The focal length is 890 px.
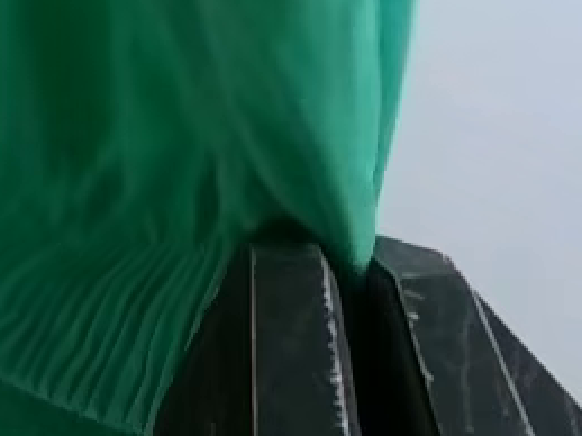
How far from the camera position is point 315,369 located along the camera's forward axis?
0.068 metres

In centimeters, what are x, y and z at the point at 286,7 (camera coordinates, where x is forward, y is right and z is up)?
(7.7, 0.0, 1.8)

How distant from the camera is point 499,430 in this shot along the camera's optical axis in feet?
0.215

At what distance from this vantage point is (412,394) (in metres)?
0.068

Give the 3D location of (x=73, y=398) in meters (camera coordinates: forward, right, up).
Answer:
(0.119, -0.029, -0.024)

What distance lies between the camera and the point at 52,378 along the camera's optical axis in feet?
0.397

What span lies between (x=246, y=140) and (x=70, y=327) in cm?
5.1

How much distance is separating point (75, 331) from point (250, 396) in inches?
2.41

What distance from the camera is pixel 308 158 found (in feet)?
0.265

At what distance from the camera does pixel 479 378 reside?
0.069 metres

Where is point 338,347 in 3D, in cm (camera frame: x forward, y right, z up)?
(7.0, 0.4, -1.0)

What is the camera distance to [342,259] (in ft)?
0.269

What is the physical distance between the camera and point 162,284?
0.115 m

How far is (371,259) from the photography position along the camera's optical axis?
81mm
